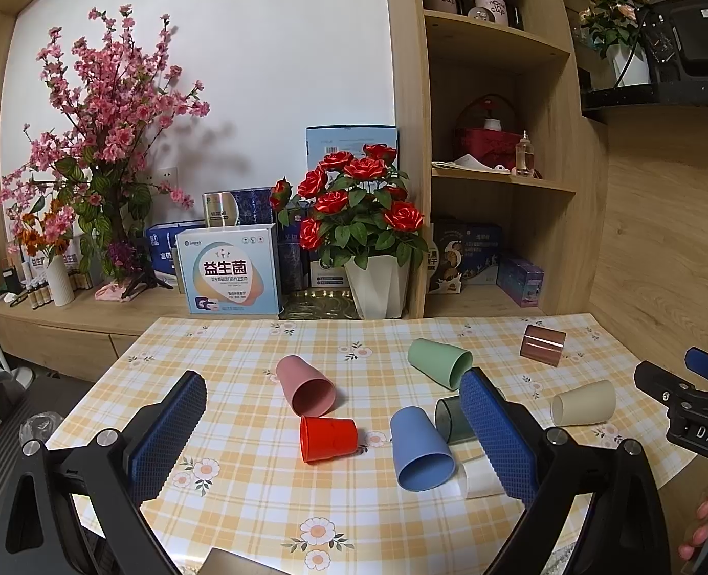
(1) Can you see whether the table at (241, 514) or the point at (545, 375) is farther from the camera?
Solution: Looks like the point at (545, 375).
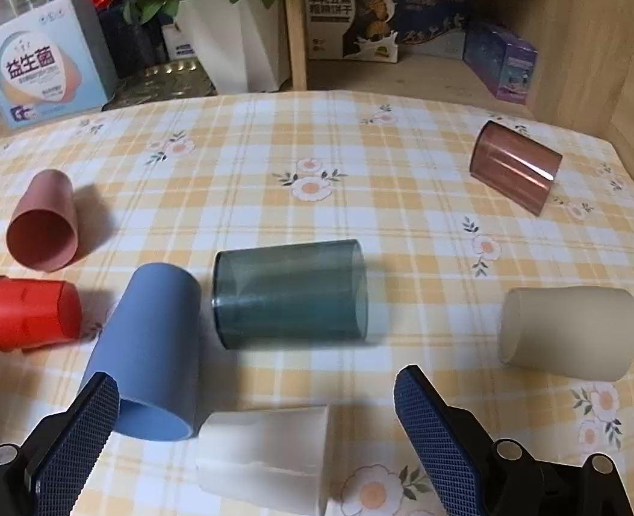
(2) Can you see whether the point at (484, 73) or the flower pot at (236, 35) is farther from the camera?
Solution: Looks like the point at (484, 73).
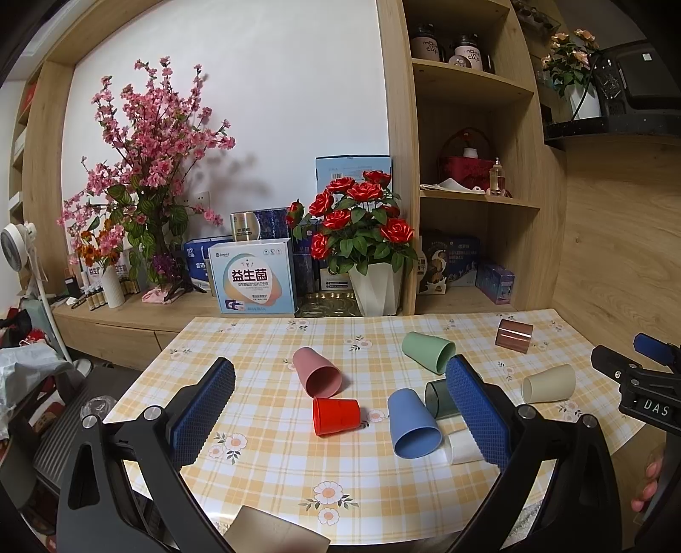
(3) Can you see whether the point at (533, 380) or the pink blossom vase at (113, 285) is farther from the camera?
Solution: Looks like the pink blossom vase at (113, 285).
